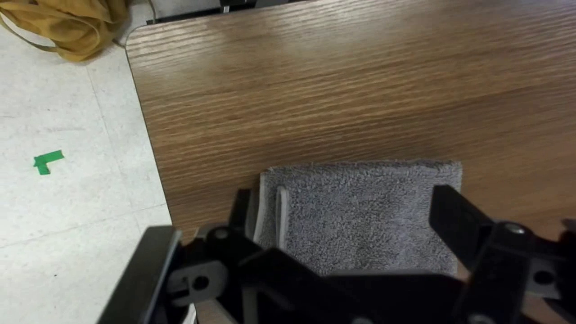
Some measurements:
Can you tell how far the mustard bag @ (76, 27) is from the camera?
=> 77.1 cm
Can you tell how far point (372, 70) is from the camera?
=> 27.6 cm
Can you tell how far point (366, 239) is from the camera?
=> 24.8 cm
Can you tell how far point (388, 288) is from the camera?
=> 9.2 cm
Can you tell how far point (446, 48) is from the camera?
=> 28.2 cm
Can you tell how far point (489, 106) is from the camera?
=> 29.7 cm
